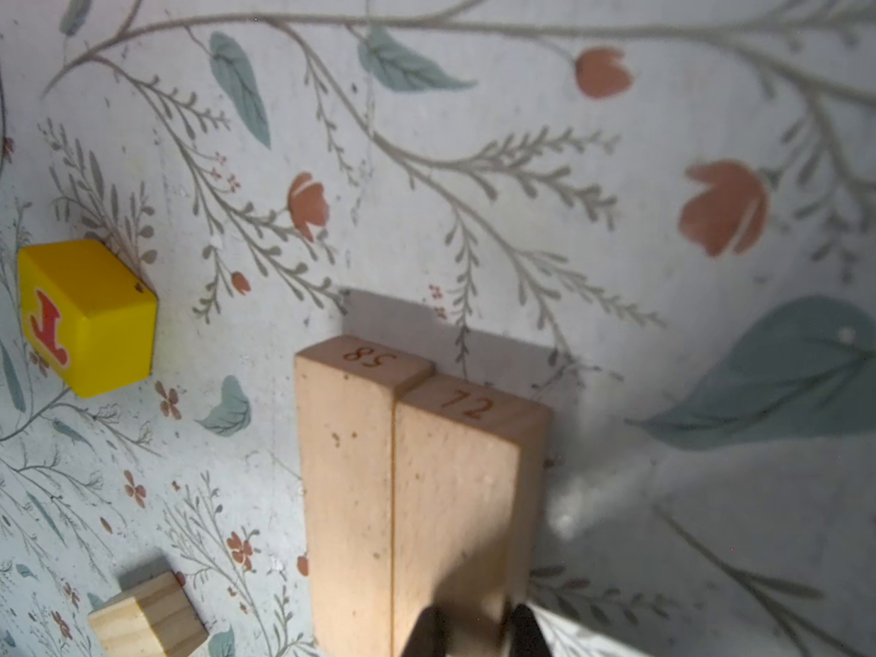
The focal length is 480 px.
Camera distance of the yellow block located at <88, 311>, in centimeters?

12 centimeters

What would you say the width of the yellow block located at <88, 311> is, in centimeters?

4 centimeters

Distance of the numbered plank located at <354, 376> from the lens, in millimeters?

88 millimeters

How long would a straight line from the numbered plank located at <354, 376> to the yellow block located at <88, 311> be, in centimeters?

8 centimeters

